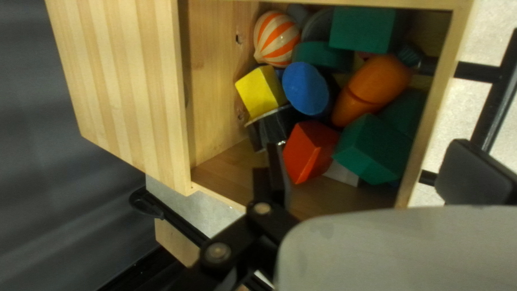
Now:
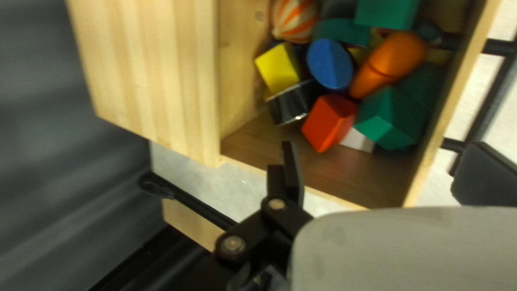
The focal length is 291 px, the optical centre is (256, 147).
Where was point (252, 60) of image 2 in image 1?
[232, 84]
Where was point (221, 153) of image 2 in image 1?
[192, 179]
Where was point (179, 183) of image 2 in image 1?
[170, 203]
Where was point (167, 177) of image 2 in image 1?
[158, 197]
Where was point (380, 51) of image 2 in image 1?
[360, 76]
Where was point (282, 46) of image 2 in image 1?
[260, 69]
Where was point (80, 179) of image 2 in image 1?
[71, 195]
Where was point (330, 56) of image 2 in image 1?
[307, 81]
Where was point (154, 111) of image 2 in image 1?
[128, 133]
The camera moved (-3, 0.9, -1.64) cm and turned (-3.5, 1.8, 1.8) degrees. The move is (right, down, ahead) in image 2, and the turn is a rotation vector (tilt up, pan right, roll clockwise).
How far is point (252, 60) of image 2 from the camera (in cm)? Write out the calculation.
Same point in image 1: (232, 84)
Lens distortion: small
Corrected for the turn = (232, 84) rotated by (3.5, -1.8, -1.8) degrees = (220, 66)
Disparity in x = 220 − 252 = -32 px
Pixels from centre = 220 − 256 = -36 px
Depth = (focal length × move right − pixels from centre × move ahead) / disparity = (291 × (-3) − (-36) × (-1.64)) / (-32) = (-873 − 59.04) / (-32) = -932.04 / (-32) = 29.1 cm
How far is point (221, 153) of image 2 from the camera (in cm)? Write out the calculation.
Same point in image 1: (192, 179)
Lens distortion: small
Corrected for the turn = (192, 179) rotated by (3.5, -1.8, -1.8) degrees = (183, 163)
Disparity in x = 183 − 221 = -38 px
Pixels from centre = 183 − 256 = -73 px
Depth = (focal length × move right − pixels from centre × move ahead) / disparity = (291 × (-3) − (-73) × (-1.64)) / (-38) = (-873 − 119.72) / (-38) = -992.72 / (-38) = 26.1 cm
